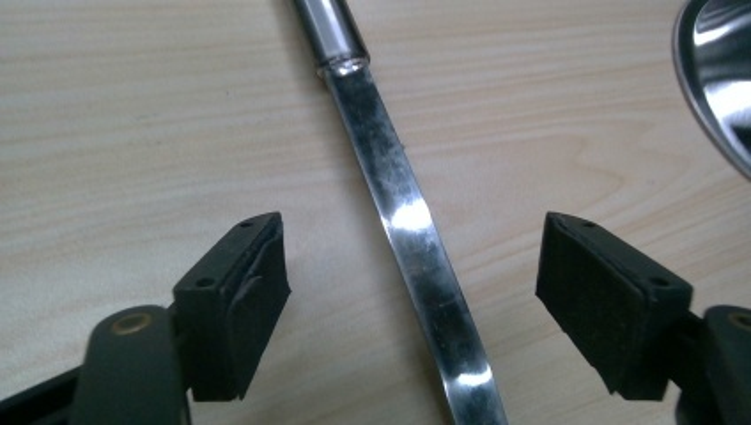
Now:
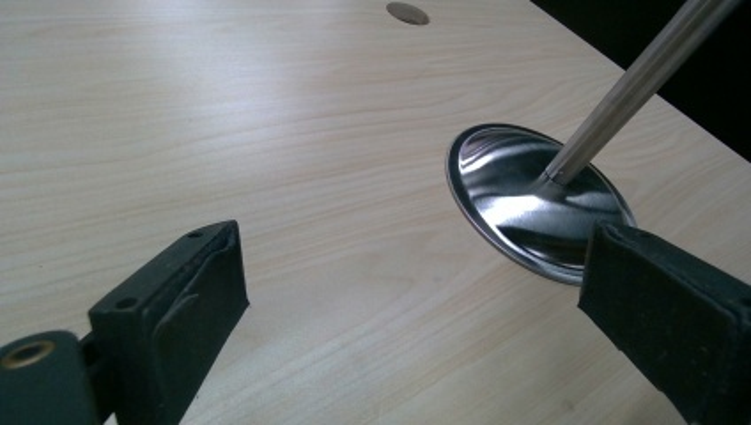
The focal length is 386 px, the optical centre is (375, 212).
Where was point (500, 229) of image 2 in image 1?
[737, 132]
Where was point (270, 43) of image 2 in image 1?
out of view
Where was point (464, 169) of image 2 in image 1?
[699, 40]
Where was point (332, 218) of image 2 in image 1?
[534, 85]
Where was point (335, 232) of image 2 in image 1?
[538, 104]
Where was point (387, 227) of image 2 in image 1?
[597, 107]
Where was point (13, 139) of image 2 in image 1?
out of view
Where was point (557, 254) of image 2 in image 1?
out of view
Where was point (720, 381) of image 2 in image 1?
on the gripper
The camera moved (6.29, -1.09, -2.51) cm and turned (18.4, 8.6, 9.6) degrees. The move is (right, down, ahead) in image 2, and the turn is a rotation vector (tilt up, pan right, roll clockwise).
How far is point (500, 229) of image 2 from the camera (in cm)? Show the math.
Match in image 1: (737, 132)
Lens distortion: small
Corrected for the turn = (737, 132) rotated by (-18.4, -8.6, -9.6) degrees = (626, 212)
Shift in x = 626 - 500 = 126 px
Pixels from centre = 626 - 375 = 251 px
Depth = (focal length · move right - pixels from centre · move ahead) / shift = (386 · 6.29 - 251 · (-2.51)) / 126 = (2427.94 - (-630.01)) / 126 = 3057.95 / 126 = 24.3 cm
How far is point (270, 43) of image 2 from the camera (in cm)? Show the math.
Match in image 1: out of view, so can't triangulate
Estimated depth ≈ 31.2 cm
